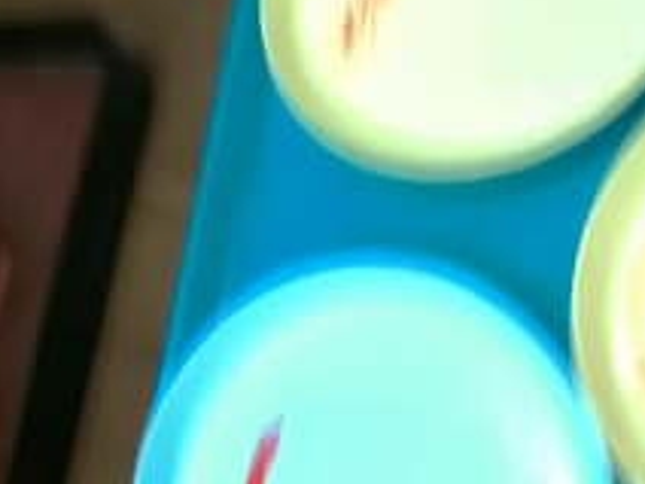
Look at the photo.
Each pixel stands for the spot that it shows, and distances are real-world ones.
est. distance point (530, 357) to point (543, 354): 0.005 meters
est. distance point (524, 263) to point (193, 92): 0.182 meters
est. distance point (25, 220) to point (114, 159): 0.069 meters
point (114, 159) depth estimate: 0.445 meters
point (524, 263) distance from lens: 0.369 meters
